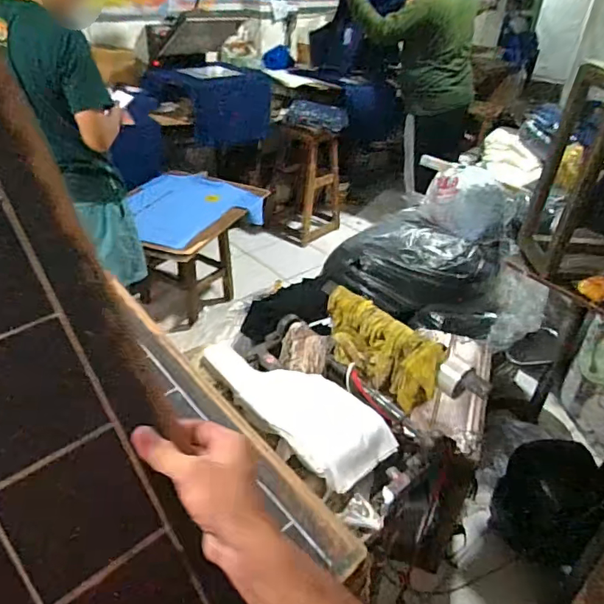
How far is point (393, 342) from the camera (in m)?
1.105
